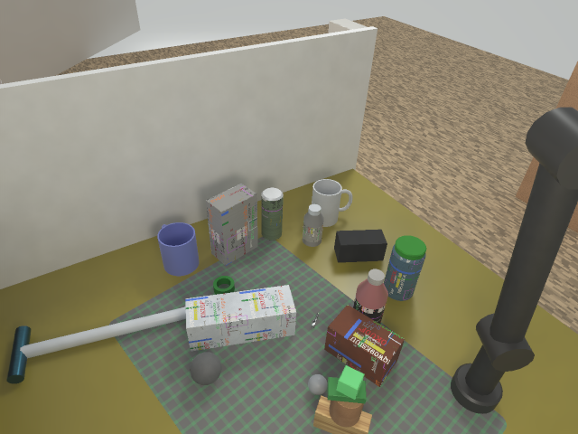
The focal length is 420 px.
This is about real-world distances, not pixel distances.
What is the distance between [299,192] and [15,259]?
0.731m

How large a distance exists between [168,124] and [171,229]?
0.240m

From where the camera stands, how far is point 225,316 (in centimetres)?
79.9

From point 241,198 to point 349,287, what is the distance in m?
0.321

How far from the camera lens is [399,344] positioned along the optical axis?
2.507 ft

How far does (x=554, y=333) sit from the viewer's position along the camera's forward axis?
88.9 centimetres

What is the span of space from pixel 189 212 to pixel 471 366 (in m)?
0.737

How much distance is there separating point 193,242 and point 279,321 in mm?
277

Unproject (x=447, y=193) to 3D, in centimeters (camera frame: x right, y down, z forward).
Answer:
(101.7, -15.4, 270.0)

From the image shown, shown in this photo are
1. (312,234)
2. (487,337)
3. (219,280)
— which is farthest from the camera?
(312,234)

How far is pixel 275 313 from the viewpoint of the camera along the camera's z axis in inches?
31.90

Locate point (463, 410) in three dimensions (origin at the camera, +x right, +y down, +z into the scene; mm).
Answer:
(312, 344, 751)

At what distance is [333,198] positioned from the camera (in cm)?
107.8

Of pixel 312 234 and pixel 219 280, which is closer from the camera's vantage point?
pixel 219 280

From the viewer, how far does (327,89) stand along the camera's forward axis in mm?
1125

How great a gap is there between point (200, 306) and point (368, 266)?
421 millimetres

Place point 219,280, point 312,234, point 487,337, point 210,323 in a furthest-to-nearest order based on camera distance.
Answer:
point 312,234
point 219,280
point 210,323
point 487,337

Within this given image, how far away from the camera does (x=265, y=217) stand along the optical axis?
3.403 feet

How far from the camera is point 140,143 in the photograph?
3.015 ft

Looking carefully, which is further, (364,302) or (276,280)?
(276,280)

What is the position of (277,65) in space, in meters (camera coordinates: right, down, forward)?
(-0.027, -0.360, 1.001)

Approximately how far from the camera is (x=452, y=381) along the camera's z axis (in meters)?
0.773
